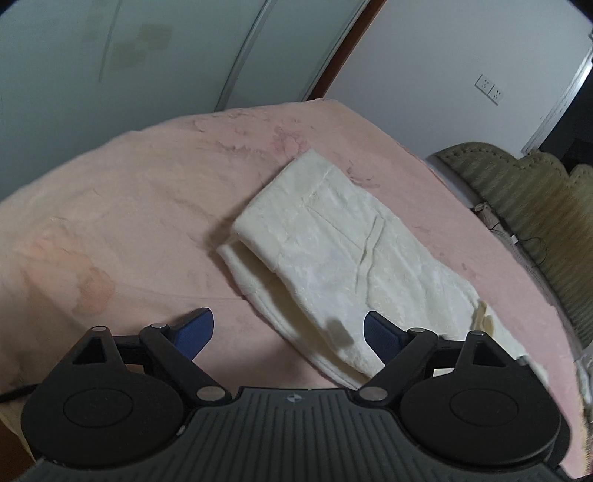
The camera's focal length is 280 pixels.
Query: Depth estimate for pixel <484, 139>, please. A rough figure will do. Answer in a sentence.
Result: The distance from the camera to pixel <484, 139> is 1240 millimetres.
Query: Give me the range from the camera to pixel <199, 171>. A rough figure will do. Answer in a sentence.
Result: In camera coordinates, pixel <199, 171> has a depth of 220 millimetres.
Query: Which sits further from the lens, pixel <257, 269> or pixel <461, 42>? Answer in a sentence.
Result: Seen from the camera, of pixel <461, 42> and pixel <257, 269> the further one is pixel <461, 42>.
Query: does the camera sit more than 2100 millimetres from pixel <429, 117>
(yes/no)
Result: no
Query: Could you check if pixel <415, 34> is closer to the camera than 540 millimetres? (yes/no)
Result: no
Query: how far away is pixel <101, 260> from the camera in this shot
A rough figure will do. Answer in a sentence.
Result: The depth of pixel <101, 260> is 139 millimetres.
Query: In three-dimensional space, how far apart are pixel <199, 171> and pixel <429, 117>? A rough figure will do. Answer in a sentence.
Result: Pixel <429, 117> lies at a distance from pixel <199, 171> of about 1616 millimetres.
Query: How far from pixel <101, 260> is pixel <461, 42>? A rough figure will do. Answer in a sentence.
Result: The actual distance between pixel <461, 42> and pixel <101, 260> is close to 1882 millimetres.
